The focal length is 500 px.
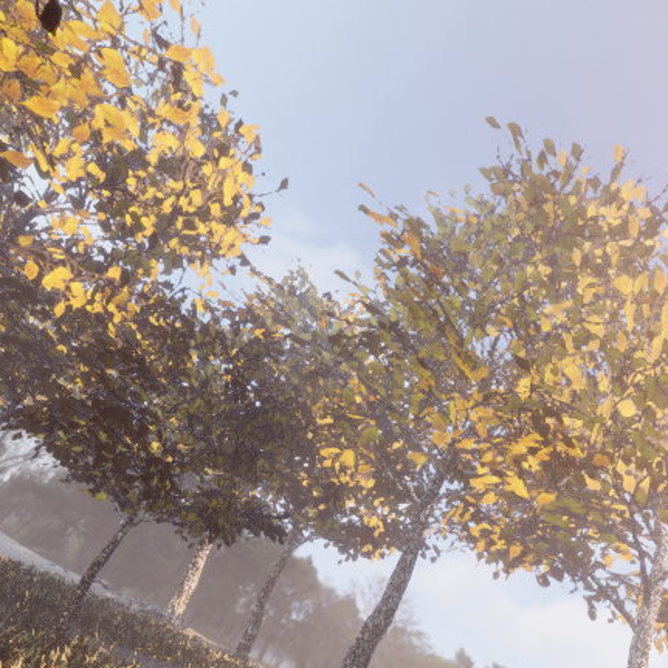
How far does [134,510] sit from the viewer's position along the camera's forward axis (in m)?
24.5

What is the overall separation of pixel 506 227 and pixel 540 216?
2.62 m

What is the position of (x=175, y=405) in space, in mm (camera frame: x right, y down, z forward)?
(-7700, 3677, 25423)

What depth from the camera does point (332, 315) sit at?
3187 cm

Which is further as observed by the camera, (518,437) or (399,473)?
(399,473)

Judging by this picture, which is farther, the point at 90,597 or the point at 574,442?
the point at 90,597

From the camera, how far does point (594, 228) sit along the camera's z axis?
30.3 m

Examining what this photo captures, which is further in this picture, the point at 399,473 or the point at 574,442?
the point at 399,473

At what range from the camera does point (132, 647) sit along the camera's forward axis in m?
29.1

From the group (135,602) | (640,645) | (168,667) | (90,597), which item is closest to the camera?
(640,645)

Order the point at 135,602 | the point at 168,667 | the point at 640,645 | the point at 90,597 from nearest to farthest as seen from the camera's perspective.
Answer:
the point at 640,645, the point at 168,667, the point at 90,597, the point at 135,602

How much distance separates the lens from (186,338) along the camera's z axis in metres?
30.5

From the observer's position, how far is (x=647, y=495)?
21066 mm

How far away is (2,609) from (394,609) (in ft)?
67.8

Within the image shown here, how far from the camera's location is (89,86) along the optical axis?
61.6 ft

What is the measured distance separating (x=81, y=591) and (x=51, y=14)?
23.0 m

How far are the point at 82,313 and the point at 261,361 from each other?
11.8 metres

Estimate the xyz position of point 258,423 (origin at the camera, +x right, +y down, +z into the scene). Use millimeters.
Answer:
(-4241, 5302, 28844)

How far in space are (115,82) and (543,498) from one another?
25.1 metres

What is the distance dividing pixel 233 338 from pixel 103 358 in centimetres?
986

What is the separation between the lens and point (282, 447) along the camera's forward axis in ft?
93.4

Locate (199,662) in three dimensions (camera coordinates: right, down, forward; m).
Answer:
(-8.63, 21.29, 31.06)

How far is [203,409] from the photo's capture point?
25543mm
